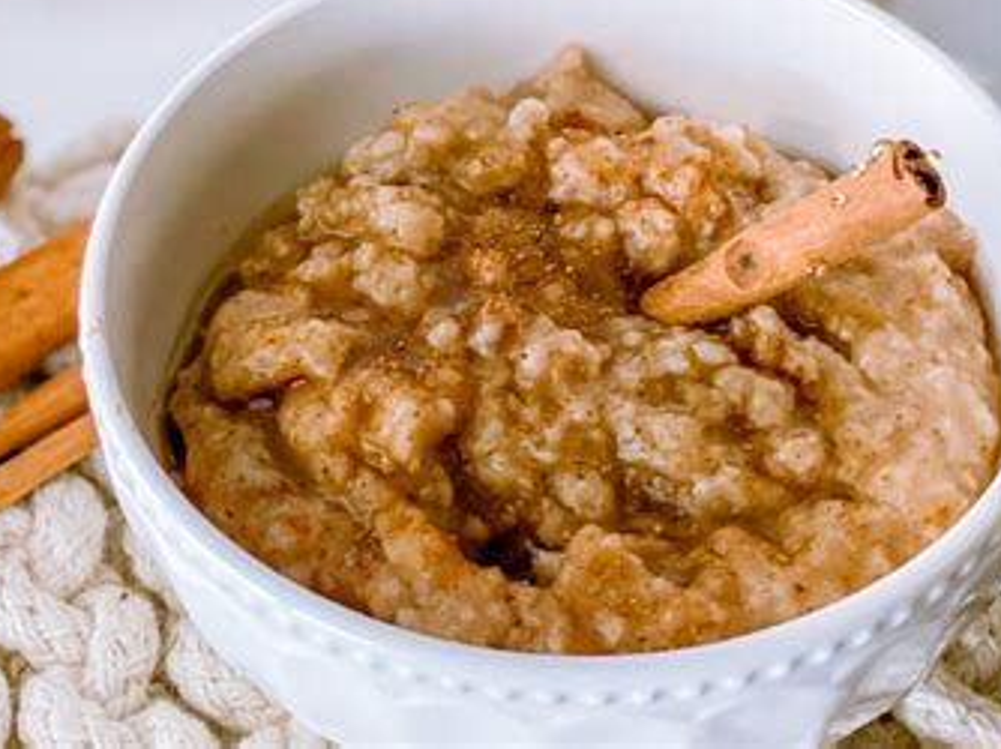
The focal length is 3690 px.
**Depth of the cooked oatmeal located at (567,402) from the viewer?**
The cooked oatmeal located at (567,402) sits about 48.8 cm away.

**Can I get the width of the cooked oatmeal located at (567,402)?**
Maybe 10.8 cm.

